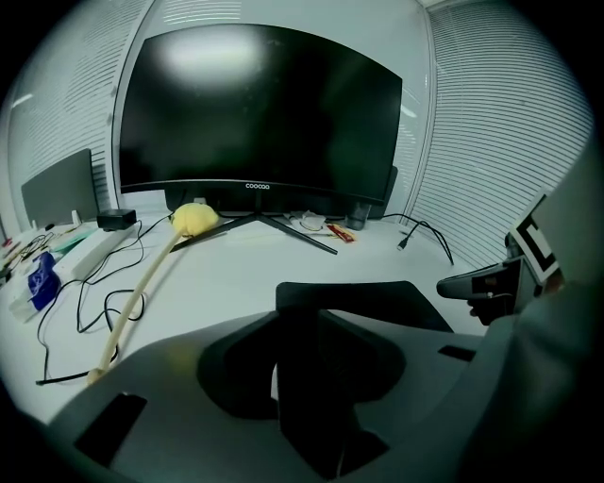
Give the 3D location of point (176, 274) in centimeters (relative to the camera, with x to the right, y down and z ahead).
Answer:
(-18.3, 4.8, 16.7)

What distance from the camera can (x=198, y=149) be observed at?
0.188m

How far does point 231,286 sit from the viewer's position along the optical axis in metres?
0.178

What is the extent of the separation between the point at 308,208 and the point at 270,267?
28.6 cm

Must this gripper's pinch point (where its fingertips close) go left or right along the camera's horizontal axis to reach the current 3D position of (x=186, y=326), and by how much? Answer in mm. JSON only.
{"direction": "left", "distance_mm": 131}

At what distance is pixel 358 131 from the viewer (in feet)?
0.780

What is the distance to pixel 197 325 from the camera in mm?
121

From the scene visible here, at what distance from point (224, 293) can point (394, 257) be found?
0.392m

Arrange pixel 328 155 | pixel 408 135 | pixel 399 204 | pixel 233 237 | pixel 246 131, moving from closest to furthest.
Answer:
pixel 246 131 → pixel 328 155 → pixel 233 237 → pixel 408 135 → pixel 399 204

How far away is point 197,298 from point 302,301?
0.133 m

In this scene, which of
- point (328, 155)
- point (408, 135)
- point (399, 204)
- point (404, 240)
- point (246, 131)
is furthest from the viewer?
point (399, 204)

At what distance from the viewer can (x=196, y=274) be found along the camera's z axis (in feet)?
0.590

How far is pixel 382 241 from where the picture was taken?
407 millimetres

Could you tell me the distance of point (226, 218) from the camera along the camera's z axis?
1.105 feet

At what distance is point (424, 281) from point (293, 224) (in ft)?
1.151

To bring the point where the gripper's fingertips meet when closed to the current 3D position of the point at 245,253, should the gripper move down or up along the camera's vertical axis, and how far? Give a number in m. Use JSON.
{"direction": "up", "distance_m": 0.034}

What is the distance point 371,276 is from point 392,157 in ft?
0.946

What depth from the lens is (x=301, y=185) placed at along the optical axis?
0.264 metres

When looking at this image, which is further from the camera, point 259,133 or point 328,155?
point 328,155

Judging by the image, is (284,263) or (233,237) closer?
(284,263)

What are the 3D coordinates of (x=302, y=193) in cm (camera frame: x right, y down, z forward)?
(0.4, -9.7, 27.2)

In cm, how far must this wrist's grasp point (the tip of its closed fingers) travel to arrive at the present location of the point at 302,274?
11.5

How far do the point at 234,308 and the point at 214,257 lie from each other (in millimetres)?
109

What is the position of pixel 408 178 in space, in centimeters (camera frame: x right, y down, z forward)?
(55.1, -32.8, 58.9)

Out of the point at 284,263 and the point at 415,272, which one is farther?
the point at 415,272

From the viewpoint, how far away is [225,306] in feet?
0.498

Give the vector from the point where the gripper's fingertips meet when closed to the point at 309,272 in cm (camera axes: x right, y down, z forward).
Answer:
(0.6, -0.4, 12.4)
